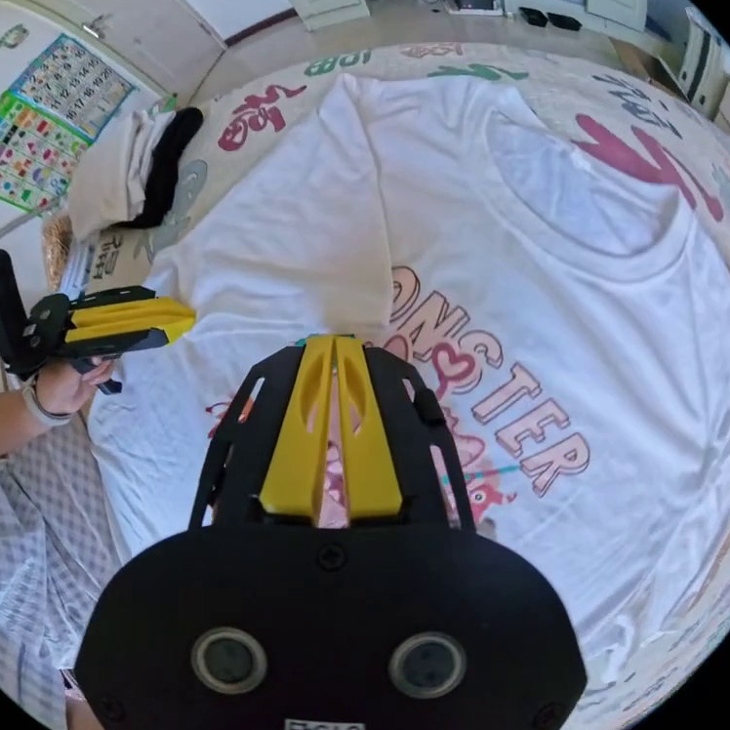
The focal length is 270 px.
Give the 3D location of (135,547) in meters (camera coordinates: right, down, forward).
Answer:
(-0.371, 0.322, 0.298)

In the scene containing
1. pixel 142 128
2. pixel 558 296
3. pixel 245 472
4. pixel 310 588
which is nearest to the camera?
pixel 310 588

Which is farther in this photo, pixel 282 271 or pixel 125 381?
pixel 125 381

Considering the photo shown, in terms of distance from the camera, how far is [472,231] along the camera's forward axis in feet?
0.64

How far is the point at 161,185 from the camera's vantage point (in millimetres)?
300

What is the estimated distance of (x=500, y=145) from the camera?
18.7 cm

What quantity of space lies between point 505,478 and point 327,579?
0.594 feet

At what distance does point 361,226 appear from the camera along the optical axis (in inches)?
8.58

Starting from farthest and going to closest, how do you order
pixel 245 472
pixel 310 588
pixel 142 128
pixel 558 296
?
pixel 142 128 → pixel 558 296 → pixel 245 472 → pixel 310 588

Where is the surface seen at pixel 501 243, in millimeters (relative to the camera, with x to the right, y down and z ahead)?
(109, -92, 189)

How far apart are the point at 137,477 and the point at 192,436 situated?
166 mm

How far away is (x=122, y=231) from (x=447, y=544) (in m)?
0.65

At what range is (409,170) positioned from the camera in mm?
209

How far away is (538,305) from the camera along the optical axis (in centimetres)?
18.0

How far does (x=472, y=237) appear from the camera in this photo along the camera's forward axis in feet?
0.64

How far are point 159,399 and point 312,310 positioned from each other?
0.24m

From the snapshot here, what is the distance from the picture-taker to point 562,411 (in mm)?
173

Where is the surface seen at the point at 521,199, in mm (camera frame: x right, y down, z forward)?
(136, -133, 185)

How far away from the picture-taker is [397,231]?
8.25 inches

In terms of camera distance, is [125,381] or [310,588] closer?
[310,588]

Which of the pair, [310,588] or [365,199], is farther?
[365,199]

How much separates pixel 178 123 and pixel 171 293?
31.8 centimetres

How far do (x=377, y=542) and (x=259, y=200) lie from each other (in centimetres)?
31.4
